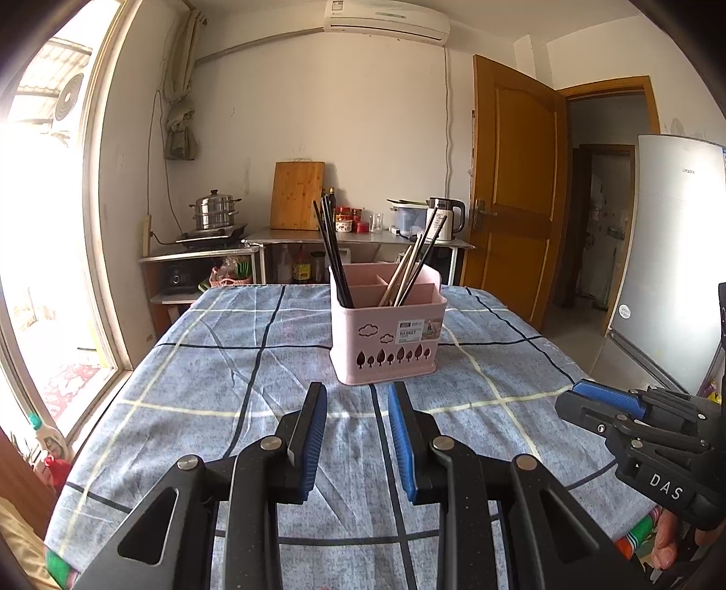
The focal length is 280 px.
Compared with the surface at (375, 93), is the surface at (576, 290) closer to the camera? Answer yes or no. no
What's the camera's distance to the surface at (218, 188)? 151 centimeters
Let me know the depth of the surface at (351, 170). 158 centimeters
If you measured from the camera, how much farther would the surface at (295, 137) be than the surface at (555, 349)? 101 centimeters
